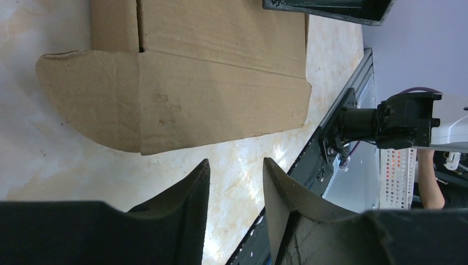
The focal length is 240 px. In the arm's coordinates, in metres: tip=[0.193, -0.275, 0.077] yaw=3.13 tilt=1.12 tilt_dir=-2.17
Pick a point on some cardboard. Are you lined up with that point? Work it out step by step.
Cardboard: at (213, 88)
Where the gripper would land if lowered straight down: (175, 155)
Gap right in the image ~ -0.012 m (as if seen from straight overhead; perspective puts the point's pixel right of the landing spot)
Gap up in the image ~ 0.046 m
Image right, in the arm's axes = (cos(yaw), sin(yaw)) = (cos(3.13), sin(3.13)) = (-1.000, 0.012)
Image up, in the arm's axes = (-sin(yaw), cos(yaw)) = (-0.012, -1.000)
Move = gap right * image right + gap up * image up = -0.012 * (-1.000, 0.012) + 0.046 * (-0.012, -1.000) = (0.011, -0.046) m
Goal = tip + move = (0.193, -0.275) + (0.011, -0.046) = (0.204, -0.321) m
Distance to move = sqrt(0.011**2 + (-0.046)**2) = 0.047 m
Lined up (within 0.02 m)? 0.047 >= 0.02, so no
